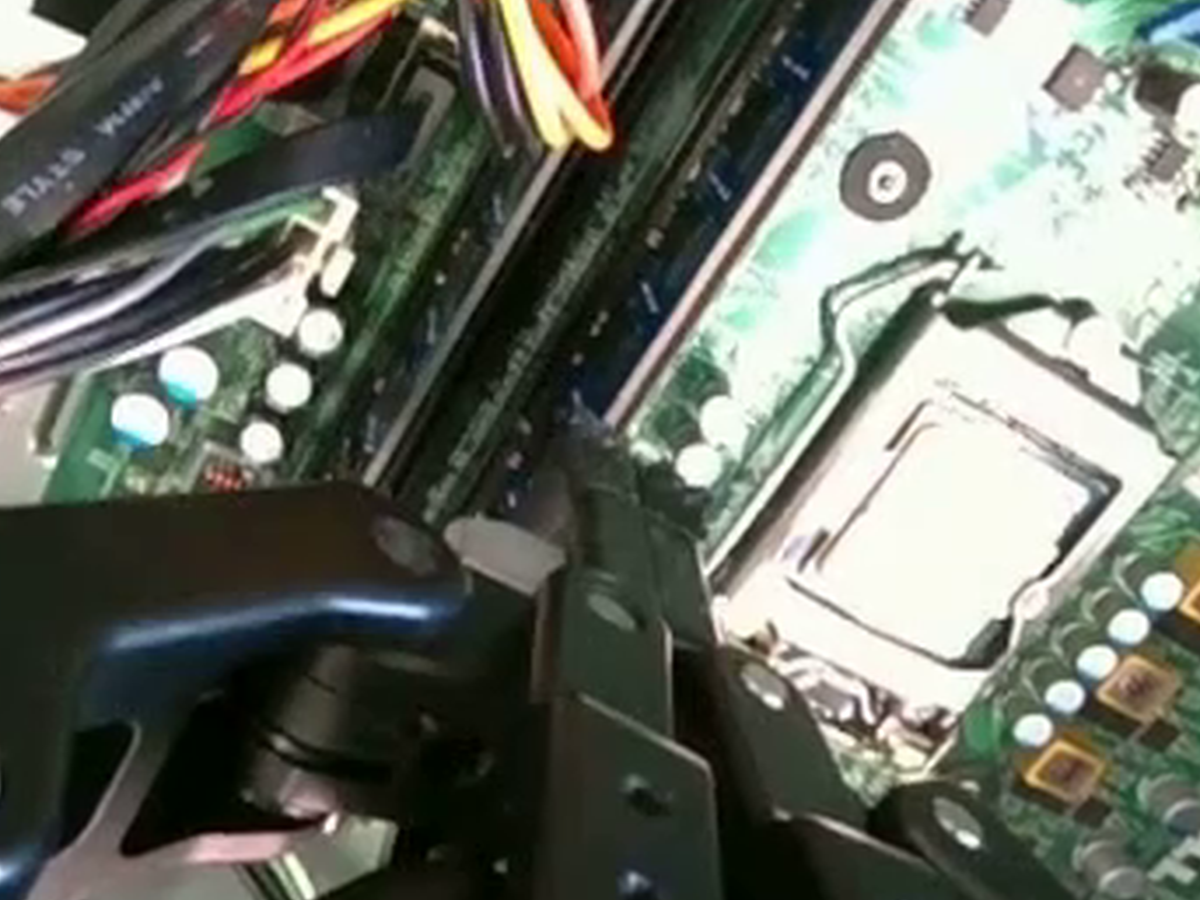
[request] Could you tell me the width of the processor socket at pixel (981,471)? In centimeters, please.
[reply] It measures about 5.4 centimeters.
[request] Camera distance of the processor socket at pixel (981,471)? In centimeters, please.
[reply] Maybe 19.8 centimeters.
